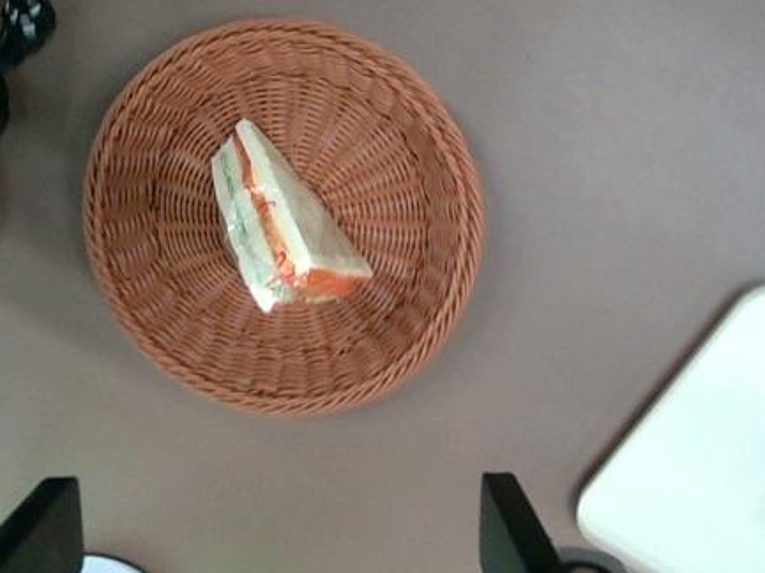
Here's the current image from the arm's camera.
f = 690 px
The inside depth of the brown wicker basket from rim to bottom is 1.6 in.
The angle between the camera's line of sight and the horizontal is 73 deg.
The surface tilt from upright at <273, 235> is 46 deg.
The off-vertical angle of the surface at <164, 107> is 31 deg.
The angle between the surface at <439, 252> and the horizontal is 61 deg.
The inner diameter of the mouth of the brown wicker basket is 10.8 in.
